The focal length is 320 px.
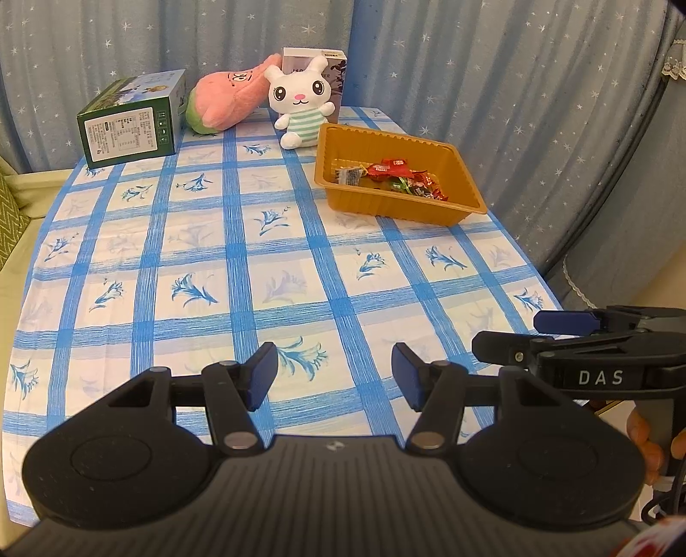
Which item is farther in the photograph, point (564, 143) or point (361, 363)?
point (564, 143)

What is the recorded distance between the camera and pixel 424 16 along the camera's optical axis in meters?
0.632

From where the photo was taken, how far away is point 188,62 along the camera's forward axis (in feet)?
2.332

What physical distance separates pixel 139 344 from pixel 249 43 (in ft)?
2.732

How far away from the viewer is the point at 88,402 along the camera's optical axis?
24.4 centimetres

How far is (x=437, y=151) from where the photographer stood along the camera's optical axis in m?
0.587

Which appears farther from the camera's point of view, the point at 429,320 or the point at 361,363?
the point at 429,320

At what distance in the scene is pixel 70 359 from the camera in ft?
0.878

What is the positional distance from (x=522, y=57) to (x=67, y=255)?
4.077 ft

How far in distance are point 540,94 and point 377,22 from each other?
23.23 inches

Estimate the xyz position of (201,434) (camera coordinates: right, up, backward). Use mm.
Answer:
(-126, -154, -256)

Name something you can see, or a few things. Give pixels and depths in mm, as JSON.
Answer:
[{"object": "upright carton", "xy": [336, 76], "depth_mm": 594}, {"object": "green box", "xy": [129, 124], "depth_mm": 475}, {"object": "pink plush", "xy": [227, 103], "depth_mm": 565}, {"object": "white rabbit plush", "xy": [302, 103], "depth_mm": 555}, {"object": "orange plastic tray", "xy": [465, 207], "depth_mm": 456}, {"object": "blue checked tablecloth", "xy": [257, 257], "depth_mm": 417}]

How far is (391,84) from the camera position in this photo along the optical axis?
0.820m

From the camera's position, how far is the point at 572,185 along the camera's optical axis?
3.307 feet

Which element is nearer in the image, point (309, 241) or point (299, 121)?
point (309, 241)

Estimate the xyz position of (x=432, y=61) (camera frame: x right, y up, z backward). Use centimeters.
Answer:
(27.9, 59.8, -74.2)

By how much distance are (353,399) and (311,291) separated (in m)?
0.144

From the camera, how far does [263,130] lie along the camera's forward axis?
66.2 cm
